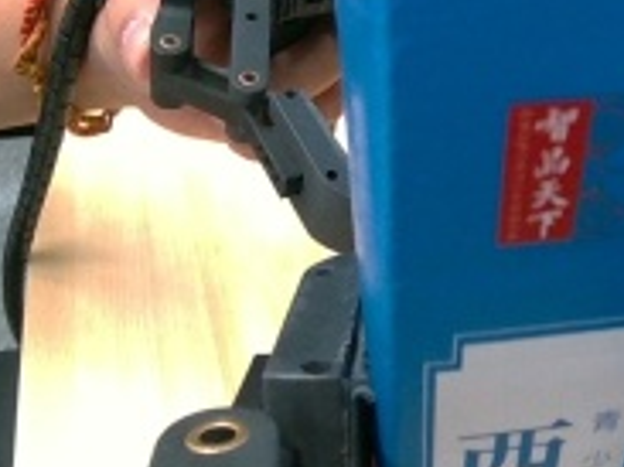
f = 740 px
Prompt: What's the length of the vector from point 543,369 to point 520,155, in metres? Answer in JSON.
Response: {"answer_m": 0.02}

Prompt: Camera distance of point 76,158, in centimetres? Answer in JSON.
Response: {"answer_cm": 49}

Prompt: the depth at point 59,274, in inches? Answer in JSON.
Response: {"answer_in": 16}

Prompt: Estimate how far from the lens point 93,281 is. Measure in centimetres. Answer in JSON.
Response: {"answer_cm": 39}

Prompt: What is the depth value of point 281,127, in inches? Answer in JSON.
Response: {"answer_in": 8}

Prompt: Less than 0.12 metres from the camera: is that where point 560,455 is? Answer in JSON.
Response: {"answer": true}

